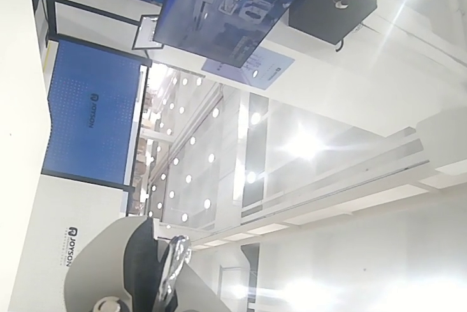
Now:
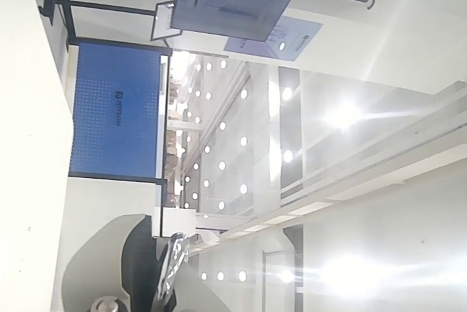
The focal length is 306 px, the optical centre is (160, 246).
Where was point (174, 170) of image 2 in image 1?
[141, 177]
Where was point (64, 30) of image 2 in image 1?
[45, 25]
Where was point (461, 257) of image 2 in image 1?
[398, 286]
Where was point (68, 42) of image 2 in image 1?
[48, 37]
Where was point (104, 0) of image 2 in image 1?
[89, 2]
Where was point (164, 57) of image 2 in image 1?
[143, 67]
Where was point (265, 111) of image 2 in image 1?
[234, 132]
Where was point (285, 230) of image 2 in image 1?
[242, 247]
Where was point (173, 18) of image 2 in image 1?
[156, 32]
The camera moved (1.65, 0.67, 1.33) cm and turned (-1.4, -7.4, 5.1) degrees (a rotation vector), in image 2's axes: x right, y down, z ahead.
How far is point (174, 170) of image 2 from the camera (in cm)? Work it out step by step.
Same point in image 1: (141, 177)
Lens distortion: small
Without the rotation = (141, 177) rotated by (1.4, 7.4, -5.1) degrees = (174, 169)
Parallax in y = 169 - 170 = -1 px, too small to triangulate
Estimated depth ~ 640.3 cm
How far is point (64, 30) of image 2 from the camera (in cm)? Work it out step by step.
Same point in image 1: (45, 25)
Lens distortion: too large to triangulate
Estimated depth ~ 299.8 cm
